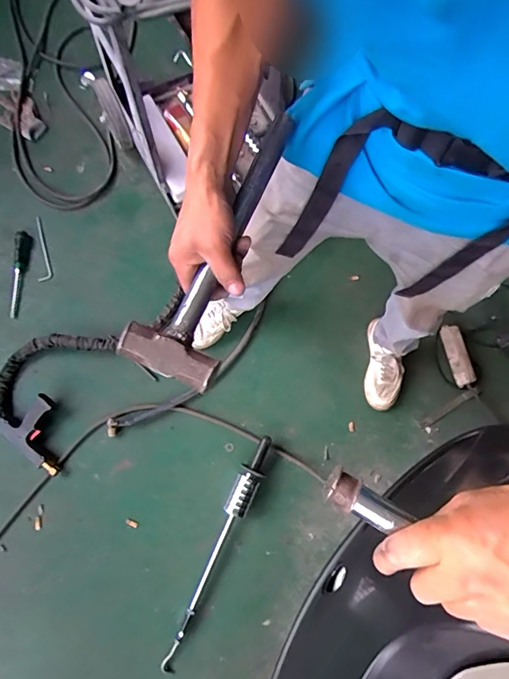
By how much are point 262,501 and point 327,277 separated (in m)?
0.698

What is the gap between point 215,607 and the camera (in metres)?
1.117

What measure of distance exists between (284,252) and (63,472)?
0.917 meters

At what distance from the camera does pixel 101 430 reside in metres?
1.203

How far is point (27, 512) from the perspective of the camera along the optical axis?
3.816ft

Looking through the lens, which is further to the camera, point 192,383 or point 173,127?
point 173,127

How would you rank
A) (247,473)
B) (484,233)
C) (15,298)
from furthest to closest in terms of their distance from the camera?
(15,298), (247,473), (484,233)

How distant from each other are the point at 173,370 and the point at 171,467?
830 millimetres

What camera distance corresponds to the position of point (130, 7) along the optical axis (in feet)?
2.279

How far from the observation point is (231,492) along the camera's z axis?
3.807 ft

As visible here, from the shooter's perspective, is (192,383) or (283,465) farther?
(283,465)

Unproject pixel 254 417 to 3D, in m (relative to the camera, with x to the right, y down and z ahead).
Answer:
(-0.001, 0.228, 1.225)

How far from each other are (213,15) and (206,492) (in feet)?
3.517

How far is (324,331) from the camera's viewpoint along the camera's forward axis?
131.6 cm

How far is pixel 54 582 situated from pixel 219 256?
1.129 m

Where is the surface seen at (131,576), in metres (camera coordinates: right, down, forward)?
(-0.326, 0.626, 1.112)

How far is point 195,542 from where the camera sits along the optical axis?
113.7cm

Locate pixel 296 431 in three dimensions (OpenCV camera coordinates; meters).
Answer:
(0.124, 0.269, 1.229)

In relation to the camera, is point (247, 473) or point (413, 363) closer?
point (247, 473)

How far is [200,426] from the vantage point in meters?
1.209

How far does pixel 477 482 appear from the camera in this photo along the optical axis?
59.4 centimetres

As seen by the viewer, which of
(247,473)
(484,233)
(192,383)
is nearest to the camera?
(192,383)

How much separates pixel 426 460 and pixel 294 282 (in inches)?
26.94
